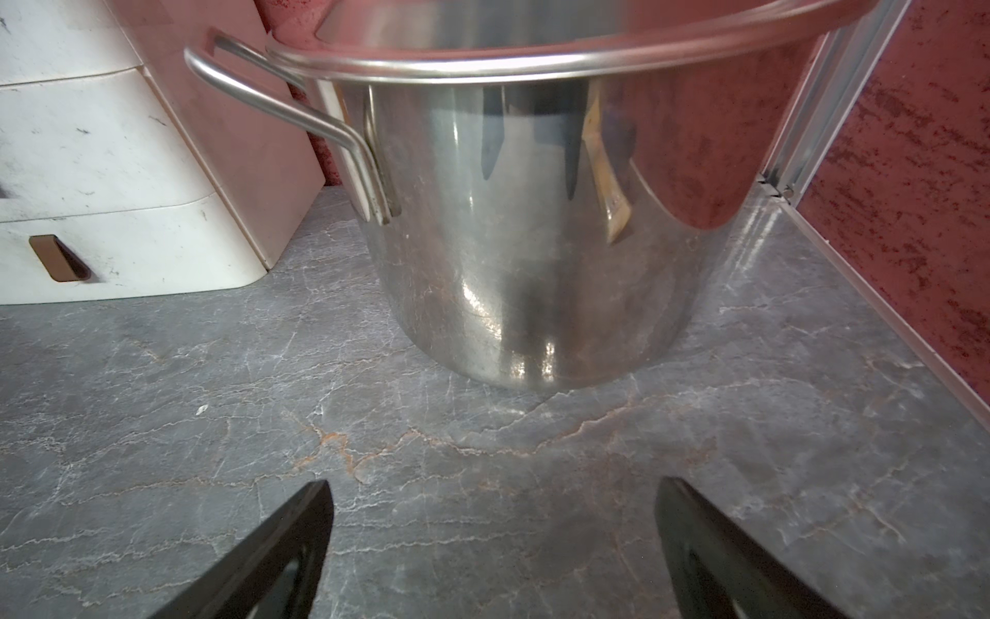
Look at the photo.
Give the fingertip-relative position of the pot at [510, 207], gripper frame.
right: 0.7 centimetres; up: 6.0 centimetres; forward: 6.7 centimetres
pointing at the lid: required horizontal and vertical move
left: 0.3 centimetres; up: 10.2 centimetres
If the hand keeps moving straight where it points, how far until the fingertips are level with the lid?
4.8 centimetres
